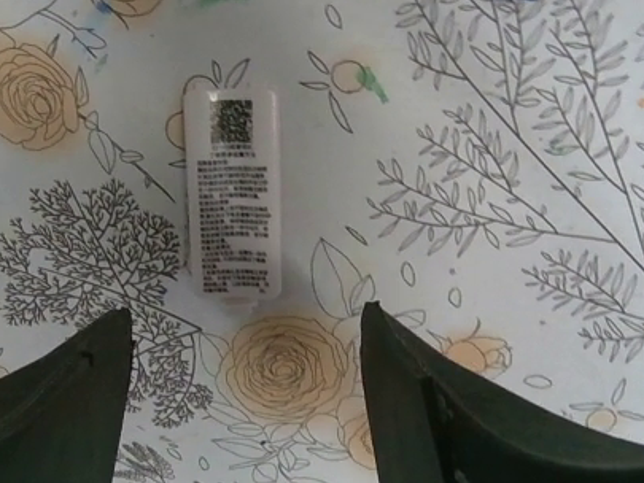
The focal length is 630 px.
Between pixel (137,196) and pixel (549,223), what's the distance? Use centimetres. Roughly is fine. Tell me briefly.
roughly 11 cm

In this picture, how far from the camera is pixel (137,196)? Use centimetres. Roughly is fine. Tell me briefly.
Roughly 16 cm.

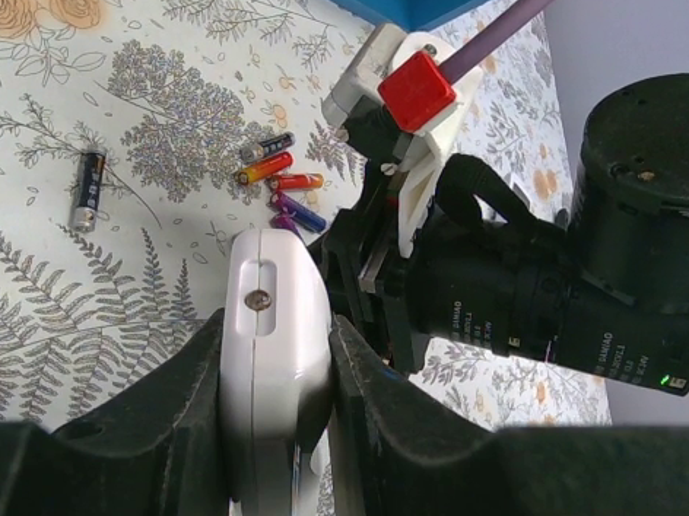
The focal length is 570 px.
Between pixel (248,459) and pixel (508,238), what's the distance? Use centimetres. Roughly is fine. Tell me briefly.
roughly 17 cm

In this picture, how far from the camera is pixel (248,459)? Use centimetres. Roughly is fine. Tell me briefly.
Roughly 10 cm.

